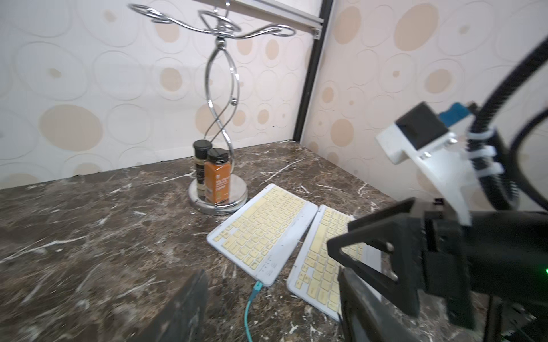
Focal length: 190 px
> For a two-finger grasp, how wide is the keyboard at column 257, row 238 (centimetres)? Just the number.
14.8
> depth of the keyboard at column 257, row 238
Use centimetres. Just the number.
38.6
